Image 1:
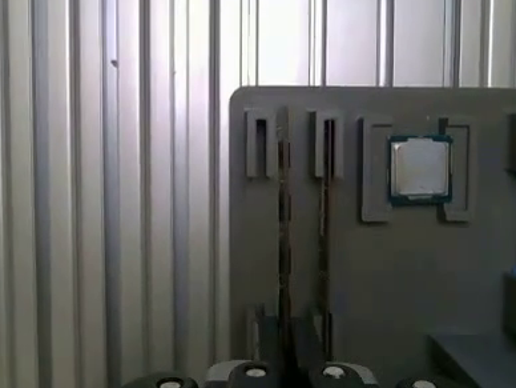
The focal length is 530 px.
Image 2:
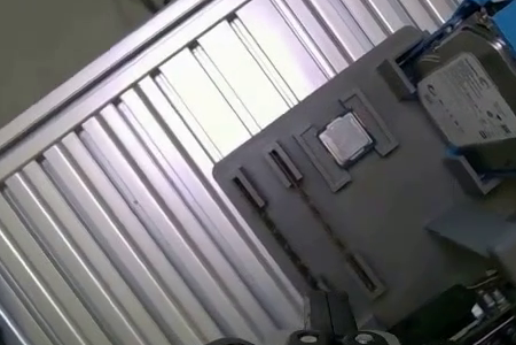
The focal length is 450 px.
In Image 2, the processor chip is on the right.
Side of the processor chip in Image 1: right.
